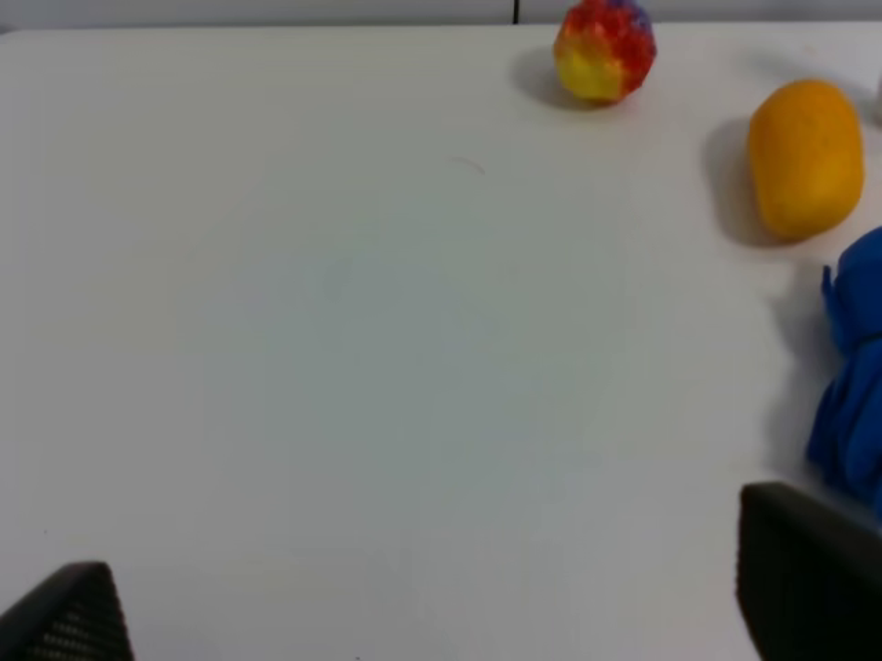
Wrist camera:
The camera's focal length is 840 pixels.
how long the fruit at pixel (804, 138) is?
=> I'd say 0.098 m.
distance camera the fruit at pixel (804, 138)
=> It's roughly 0.491 m from the lens.
